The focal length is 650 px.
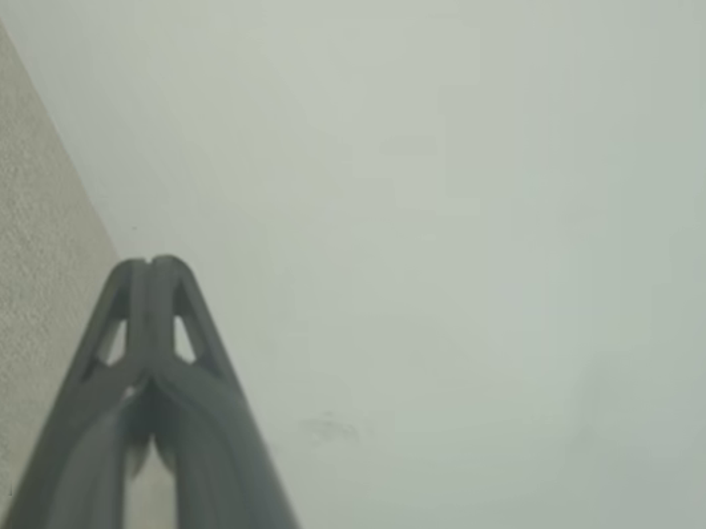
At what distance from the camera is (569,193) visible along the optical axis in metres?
0.75

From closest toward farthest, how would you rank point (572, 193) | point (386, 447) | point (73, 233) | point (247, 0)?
point (73, 233) < point (247, 0) < point (572, 193) < point (386, 447)

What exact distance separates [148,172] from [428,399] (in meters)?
0.48

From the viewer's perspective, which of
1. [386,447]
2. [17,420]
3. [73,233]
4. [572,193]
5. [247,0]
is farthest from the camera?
[386,447]

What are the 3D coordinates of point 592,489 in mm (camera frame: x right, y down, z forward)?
(327, 316, 1042)

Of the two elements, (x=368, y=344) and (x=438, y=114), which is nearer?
(x=438, y=114)

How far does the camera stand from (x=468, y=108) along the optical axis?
669mm

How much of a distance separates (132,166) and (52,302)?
0.35 metres

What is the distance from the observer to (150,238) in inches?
27.31

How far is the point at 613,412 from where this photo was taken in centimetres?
96.4

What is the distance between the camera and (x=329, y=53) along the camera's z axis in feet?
2.00

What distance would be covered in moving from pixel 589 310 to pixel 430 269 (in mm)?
203

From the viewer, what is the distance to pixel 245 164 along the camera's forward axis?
663mm

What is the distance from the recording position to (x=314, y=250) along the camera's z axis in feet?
2.43

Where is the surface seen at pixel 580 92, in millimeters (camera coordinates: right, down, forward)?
(210, -165, 681)

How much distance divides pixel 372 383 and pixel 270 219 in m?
0.28

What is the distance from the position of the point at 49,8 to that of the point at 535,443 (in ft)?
2.72

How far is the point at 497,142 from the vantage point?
2.287ft

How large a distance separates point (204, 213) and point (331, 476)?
0.48 metres

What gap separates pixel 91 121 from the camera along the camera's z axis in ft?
1.99

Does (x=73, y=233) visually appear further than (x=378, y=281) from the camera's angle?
No

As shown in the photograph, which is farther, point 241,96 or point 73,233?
point 241,96

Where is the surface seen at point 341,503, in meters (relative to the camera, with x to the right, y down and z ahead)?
(-0.020, 0.356, 1.022)
